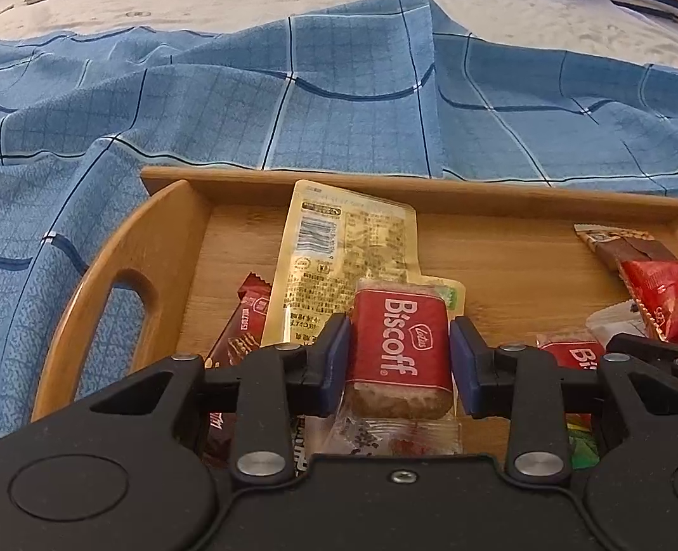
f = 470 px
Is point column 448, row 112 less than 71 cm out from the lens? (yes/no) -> Yes.
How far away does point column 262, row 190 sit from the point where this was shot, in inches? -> Roughly 9.8 in.
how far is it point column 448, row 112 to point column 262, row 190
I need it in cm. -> Roughly 18.9 cm.
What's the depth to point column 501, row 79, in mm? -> Roughly 410 mm.
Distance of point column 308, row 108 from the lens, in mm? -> Roughly 351 mm.
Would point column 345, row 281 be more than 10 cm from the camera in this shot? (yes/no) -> Yes.
